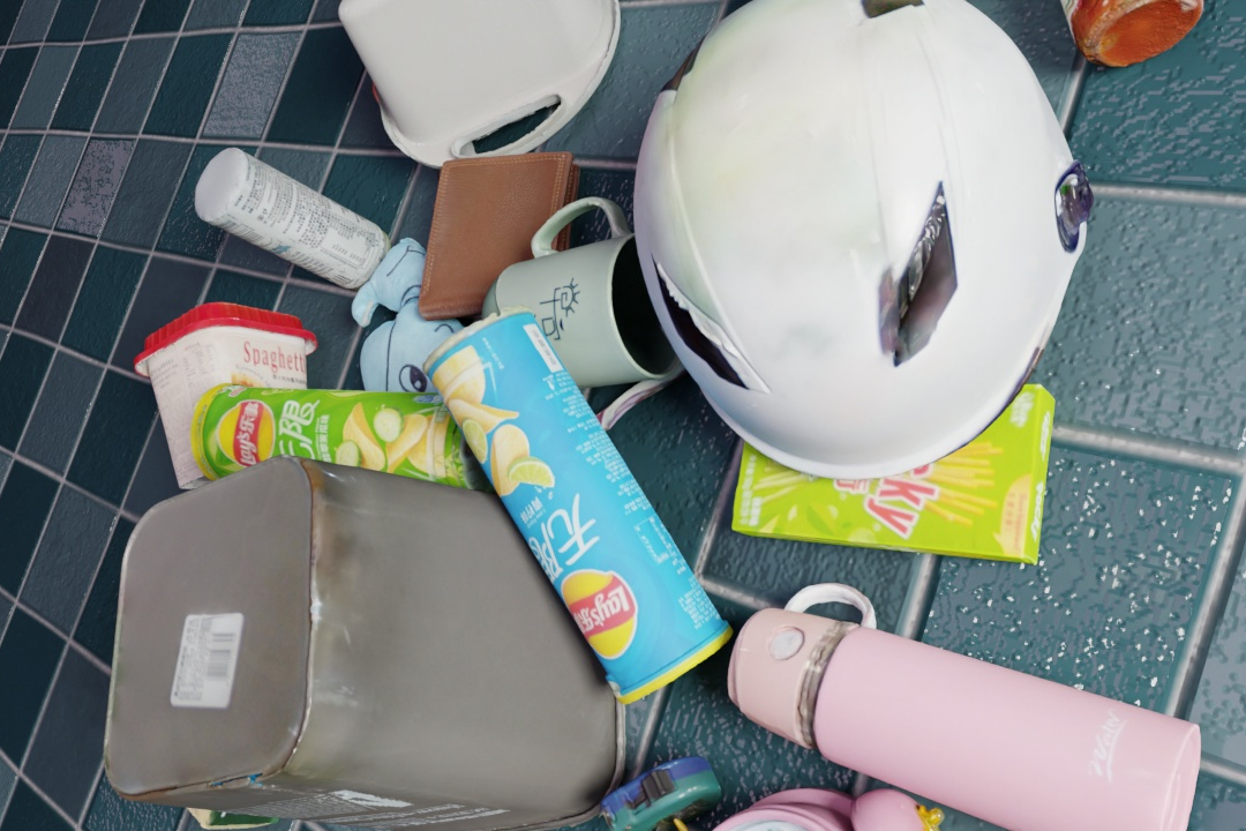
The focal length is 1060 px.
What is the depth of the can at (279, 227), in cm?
81.2
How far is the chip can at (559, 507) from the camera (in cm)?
57.2
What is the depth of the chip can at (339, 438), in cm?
70.5
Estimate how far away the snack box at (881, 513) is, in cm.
54.4
